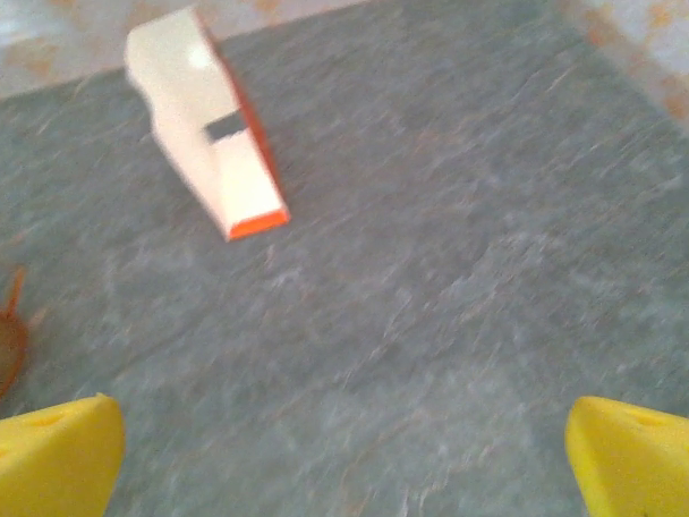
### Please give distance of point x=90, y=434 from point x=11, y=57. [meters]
0.615

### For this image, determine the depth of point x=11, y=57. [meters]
0.514

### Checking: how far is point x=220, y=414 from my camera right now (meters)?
0.293

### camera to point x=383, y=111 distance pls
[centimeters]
43.4

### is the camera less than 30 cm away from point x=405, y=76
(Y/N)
N

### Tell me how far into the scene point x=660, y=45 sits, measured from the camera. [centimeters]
44.0

